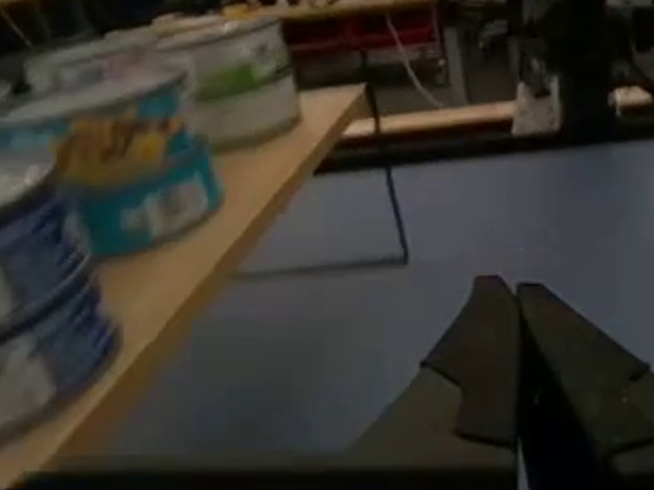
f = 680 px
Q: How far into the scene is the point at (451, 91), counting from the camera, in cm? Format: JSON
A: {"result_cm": 317.9}
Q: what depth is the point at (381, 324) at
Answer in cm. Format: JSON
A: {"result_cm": 47.9}
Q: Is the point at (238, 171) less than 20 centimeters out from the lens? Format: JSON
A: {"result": false}
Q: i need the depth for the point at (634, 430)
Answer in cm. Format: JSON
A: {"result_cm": 5.9}
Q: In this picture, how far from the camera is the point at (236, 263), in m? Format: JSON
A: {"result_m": 0.303}
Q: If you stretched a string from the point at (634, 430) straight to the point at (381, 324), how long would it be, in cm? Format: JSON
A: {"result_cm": 42.2}
